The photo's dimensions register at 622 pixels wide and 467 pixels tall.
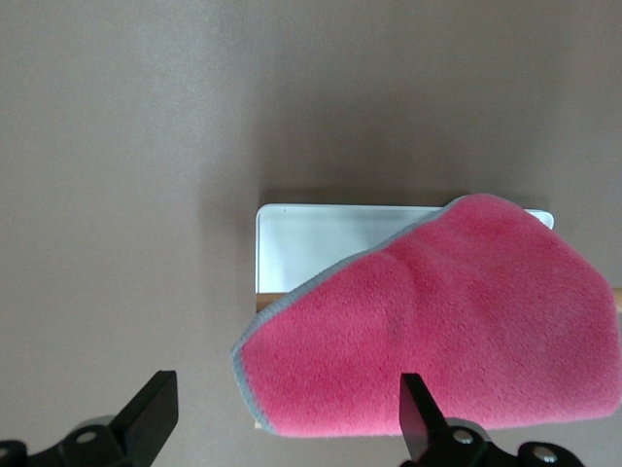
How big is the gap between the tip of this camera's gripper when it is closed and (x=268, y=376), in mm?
11

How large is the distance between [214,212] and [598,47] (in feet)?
0.992

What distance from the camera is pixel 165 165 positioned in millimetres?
256

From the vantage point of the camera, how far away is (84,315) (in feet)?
0.922

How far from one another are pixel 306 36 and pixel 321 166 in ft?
0.279

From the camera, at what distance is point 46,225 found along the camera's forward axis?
0.843 feet

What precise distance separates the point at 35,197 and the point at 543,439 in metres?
0.512

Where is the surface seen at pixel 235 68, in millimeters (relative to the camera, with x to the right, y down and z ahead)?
(-51, -110, 243)

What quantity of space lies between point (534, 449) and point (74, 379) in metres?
0.323

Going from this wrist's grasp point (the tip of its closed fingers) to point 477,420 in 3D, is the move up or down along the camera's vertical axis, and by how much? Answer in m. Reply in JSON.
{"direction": "down", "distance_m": 0.027}

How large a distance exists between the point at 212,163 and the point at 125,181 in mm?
60

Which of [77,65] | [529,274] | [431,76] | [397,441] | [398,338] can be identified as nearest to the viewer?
[398,338]

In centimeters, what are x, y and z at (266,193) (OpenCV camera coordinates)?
(-3.4, -3.2, 27.1)

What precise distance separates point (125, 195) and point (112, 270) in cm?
5.8

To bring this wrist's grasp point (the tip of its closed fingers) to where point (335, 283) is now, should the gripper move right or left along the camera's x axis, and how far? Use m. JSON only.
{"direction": "right", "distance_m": 0.021}

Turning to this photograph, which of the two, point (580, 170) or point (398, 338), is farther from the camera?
point (580, 170)

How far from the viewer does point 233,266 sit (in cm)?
28.5

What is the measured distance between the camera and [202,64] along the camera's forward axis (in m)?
0.240

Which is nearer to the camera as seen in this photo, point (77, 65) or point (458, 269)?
point (458, 269)

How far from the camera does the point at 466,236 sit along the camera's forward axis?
23.9 centimetres

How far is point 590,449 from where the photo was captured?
1.341ft

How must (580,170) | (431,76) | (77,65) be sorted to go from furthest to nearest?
(580,170) > (431,76) > (77,65)

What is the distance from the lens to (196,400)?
318 mm

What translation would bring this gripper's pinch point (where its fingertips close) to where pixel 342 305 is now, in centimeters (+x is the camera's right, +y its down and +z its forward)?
(2.4, -2.9, 1.8)

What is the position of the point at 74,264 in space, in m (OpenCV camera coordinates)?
(-0.172, 0.019, 0.268)

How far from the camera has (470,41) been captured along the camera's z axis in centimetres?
25.8

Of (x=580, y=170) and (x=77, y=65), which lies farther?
(x=580, y=170)
